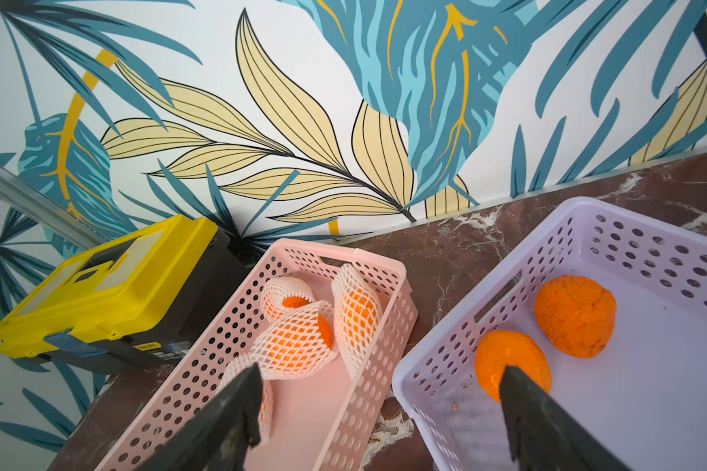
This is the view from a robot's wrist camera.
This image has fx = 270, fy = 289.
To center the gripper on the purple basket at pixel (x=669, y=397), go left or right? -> right
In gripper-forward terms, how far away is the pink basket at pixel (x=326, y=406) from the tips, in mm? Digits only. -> 136
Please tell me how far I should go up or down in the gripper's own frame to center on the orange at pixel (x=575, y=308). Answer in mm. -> down: 75
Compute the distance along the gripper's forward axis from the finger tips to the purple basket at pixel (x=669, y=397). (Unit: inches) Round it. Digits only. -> 3
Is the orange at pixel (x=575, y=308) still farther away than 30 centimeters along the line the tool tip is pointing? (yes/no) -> no
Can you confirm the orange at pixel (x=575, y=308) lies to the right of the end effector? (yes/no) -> yes
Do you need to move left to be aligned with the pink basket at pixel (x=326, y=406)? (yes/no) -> yes
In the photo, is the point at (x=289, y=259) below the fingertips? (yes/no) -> no
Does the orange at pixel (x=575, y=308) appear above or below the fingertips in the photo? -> above
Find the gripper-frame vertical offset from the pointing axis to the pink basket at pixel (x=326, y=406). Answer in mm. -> down: 234
